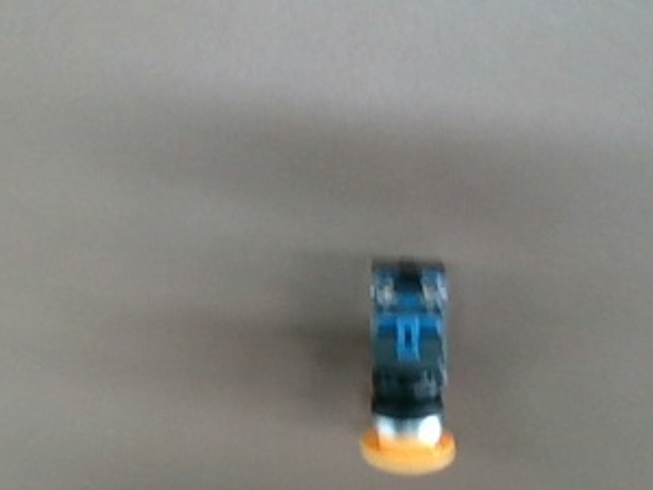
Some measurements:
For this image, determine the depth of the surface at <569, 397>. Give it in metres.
Its depth is about 0.366 m.
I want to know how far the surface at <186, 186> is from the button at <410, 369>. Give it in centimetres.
Estimated: 11.9 cm.
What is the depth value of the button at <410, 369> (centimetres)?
Estimated at 33.3 cm.
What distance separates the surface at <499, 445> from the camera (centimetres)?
37.3 cm from the camera.
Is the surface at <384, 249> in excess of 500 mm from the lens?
No
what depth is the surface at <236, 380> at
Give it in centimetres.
Estimated at 37.4 cm.
